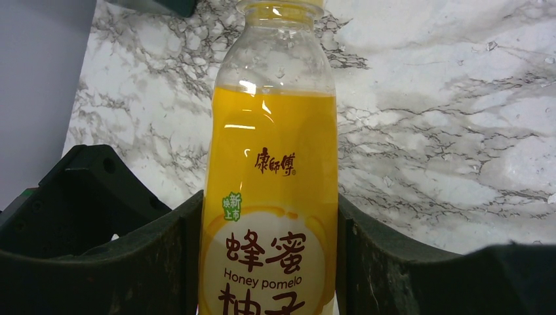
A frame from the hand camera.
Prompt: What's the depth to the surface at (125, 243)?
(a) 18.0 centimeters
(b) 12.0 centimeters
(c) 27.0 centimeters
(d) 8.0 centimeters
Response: (d)

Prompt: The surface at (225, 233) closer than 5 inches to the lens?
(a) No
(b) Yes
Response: (b)

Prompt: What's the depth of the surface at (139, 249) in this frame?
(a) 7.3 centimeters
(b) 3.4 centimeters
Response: (a)

